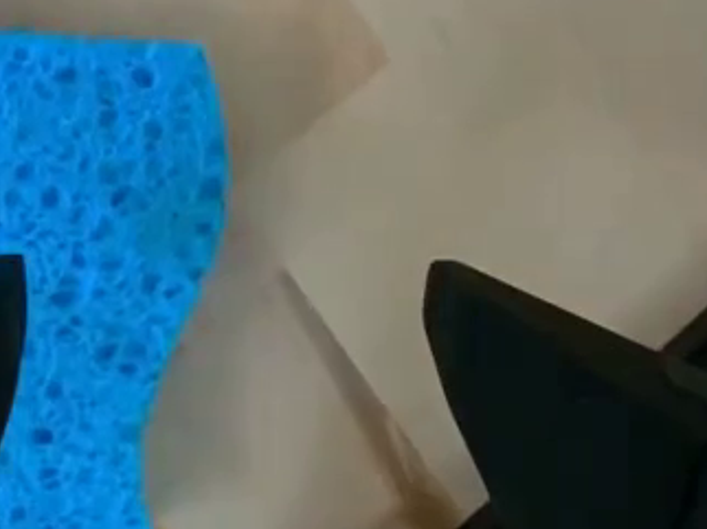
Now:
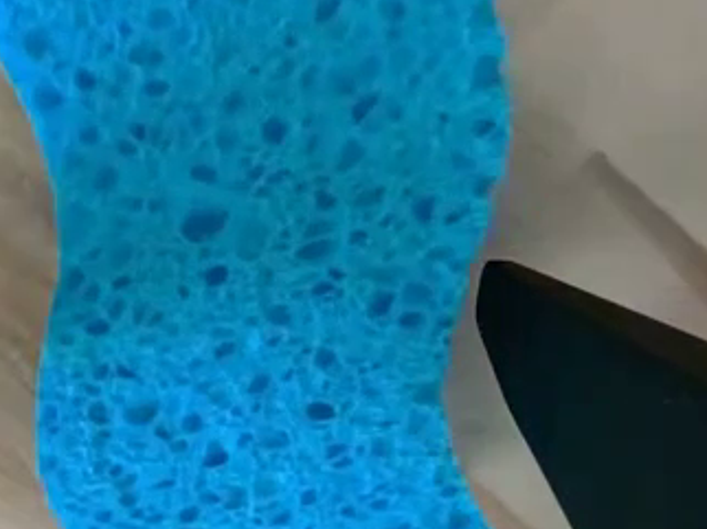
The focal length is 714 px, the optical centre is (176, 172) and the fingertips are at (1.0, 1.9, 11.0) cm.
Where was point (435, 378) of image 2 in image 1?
[139, 421]
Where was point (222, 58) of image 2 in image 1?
[23, 135]
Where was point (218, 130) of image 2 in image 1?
[7, 189]
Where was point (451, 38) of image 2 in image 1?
[190, 159]
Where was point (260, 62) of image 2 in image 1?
[50, 145]
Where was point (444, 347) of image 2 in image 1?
[150, 396]
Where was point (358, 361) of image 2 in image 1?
[80, 397]
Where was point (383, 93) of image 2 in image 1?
[136, 188]
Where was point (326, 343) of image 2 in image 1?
[56, 377]
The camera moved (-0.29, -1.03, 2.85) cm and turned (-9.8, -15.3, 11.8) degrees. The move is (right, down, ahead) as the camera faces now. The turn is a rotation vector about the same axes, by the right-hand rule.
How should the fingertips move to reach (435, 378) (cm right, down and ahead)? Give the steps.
Same point in image 1: (139, 421)
Lens distortion: small
Corrected for the turn = (139, 421) rotated by (9.8, 15.3, -11.8) degrees = (368, 279)
Shift in y = 279 - 378 = -99 px
Pixels from centre = 279 - 172 = 107 px
Depth = (focal length * move down - pixels from centre * move ahead) / shift = (714 * (-1.03) - 107 * 2.85) / (-99) = (-735.42 - 304.95) / (-99) = -1040.37 / (-99) = 10.5 cm
Right of the camera = (x - centre x) * depth / focal length = (435 - 176) * 10.5 / 714 = 3.8 cm
Down from the camera = (y - centre y) * depth / focal length = (378 - 172) * 10.5 / 714 = 3.0 cm
Offset = (right, down, depth) - fingertips = (3.8, 3.0, 10.5) - (1.0, 1.9, 11.0) = (2.8, 1.1, -0.5) cm
Between the fingers? maybe
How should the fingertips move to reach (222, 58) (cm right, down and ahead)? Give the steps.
Same point in image 1: (23, 135)
Lens distortion: small
Corrected for the turn = (23, 135) rotated by (9.8, 15.3, -11.8) degrees = (197, 25)
Shift in y = 25 - 58 = -33 px
Pixels from centre = 25 - 172 = -147 px
Depth = (focal length * move down - pixels from centre * move ahead) / shift = (714 * (-1.03) - (-147) * 2.85) / (-33) = (-735.42 - (-418.95)) / (-33) = -316.47 / (-33) = 9.6 cm
Right of the camera = (x - centre x) * depth / focal length = (222 - 176) * 9.6 / 714 = 0.6 cm
Down from the camera = (y - centre y) * depth / focal length = (58 - 172) * 9.6 / 714 = -1.5 cm
Offset = (right, down, depth) - fingertips = (0.6, -1.5, 9.6) - (1.0, 1.9, 11.0) = (-0.4, -3.4, -1.4) cm
Between the fingers? no
